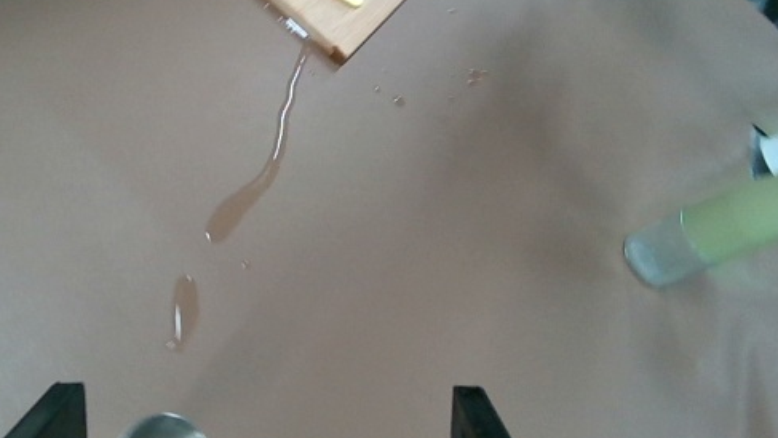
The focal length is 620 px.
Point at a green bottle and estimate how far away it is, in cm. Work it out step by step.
Pixel: (737, 227)
Edges: (714, 196), (738, 254)
Size in pixels = √((738 - 714)² + (254 - 196)²) = 63 px
Physical size ≈ 6.6 cm
Depth = focal length · physical size / size in pixels = 620 · 6.6 / 63 = 65.0 cm
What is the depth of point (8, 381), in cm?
38.2
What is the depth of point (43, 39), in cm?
51.0
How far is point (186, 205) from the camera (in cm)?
50.0
